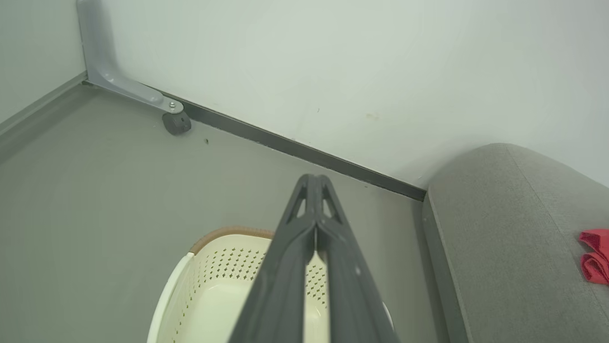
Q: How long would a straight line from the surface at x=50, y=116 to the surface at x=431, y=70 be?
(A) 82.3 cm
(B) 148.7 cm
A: A
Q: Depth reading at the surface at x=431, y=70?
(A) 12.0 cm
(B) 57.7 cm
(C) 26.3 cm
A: B
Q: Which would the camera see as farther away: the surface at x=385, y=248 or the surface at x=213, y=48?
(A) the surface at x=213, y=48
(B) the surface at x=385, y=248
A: B
